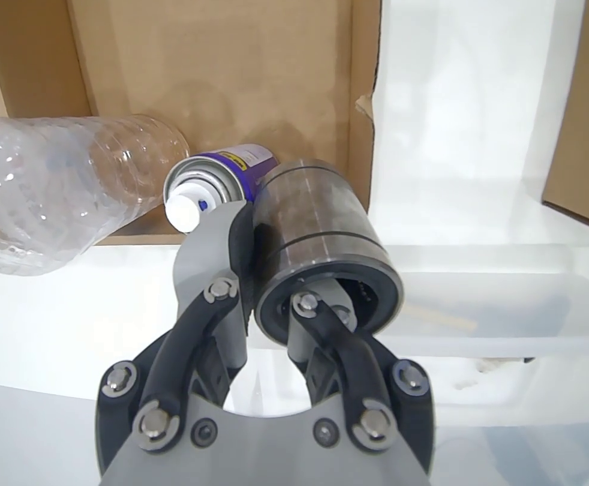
Checking the can at (225, 175) against the surface at (105, 365), the one with less depth is the can at (225, 175).
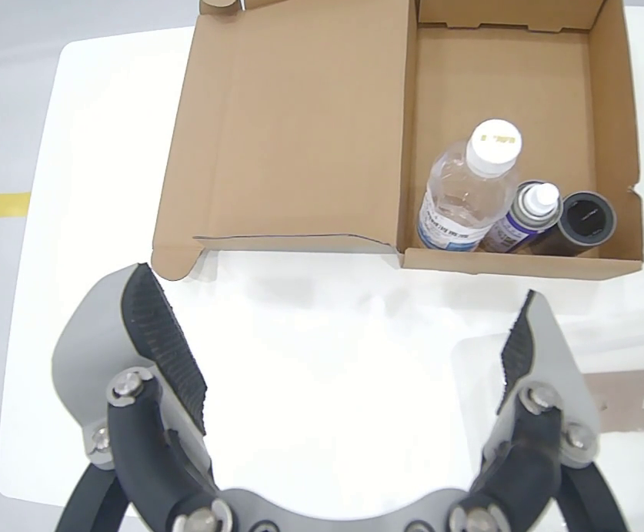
Checking the surface at (178, 34) against the spray can at (528, 215), the one with less depth is the spray can at (528, 215).
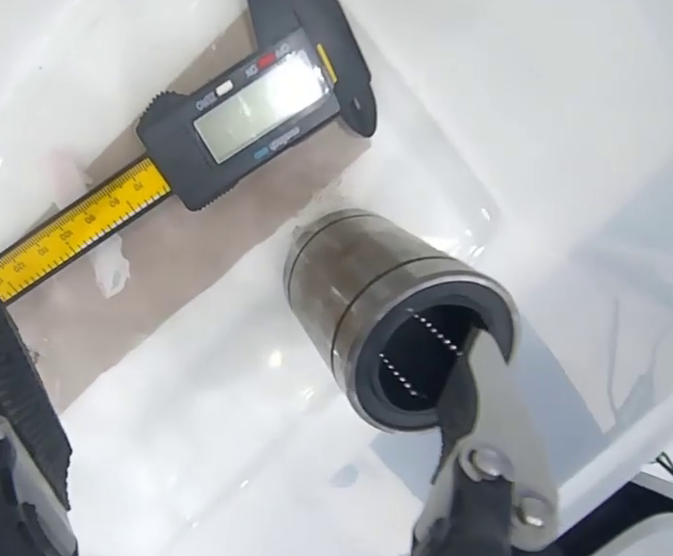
Checking the digital caliper at (241, 127) against the steel linear bearing at (384, 304), the one with less depth is the steel linear bearing.
